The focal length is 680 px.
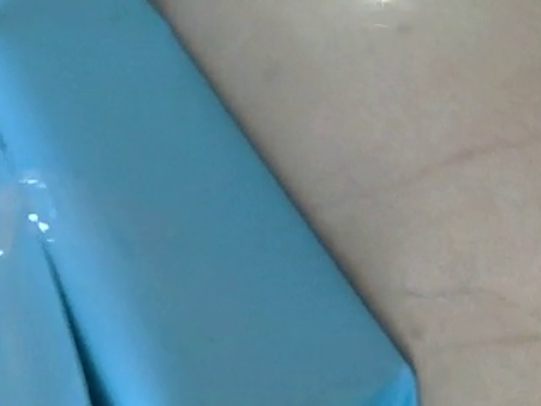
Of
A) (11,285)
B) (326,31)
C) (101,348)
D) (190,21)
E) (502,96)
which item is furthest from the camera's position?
(190,21)

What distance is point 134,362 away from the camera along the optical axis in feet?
0.525

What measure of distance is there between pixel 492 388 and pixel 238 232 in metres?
0.079

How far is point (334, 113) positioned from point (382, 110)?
0.019m

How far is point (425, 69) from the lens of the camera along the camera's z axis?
0.160 metres

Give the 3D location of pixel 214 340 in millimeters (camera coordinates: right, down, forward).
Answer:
(-13, 33, 166)

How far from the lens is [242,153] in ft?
0.694

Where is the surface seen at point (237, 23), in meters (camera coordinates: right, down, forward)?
(-0.010, -0.058, 0.222)

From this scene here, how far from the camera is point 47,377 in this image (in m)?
0.195

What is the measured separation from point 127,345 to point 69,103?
0.075 metres

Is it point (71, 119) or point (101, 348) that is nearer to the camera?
point (101, 348)

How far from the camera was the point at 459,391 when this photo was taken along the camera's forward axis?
6.59 inches

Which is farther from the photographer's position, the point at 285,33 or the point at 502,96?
the point at 285,33

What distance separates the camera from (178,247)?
0.180 metres

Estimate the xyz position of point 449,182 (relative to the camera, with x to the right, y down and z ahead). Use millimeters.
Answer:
(43, -5, 159)

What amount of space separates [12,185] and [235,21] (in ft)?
0.280

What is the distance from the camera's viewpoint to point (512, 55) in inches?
5.48

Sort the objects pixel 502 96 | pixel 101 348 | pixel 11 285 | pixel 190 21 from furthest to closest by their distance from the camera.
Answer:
pixel 190 21 > pixel 11 285 > pixel 101 348 > pixel 502 96

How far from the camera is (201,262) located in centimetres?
17.9

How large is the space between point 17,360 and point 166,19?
0.132 metres

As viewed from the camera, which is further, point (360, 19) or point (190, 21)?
point (190, 21)

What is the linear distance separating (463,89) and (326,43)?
5.0 centimetres

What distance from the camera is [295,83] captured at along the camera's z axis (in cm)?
20.3
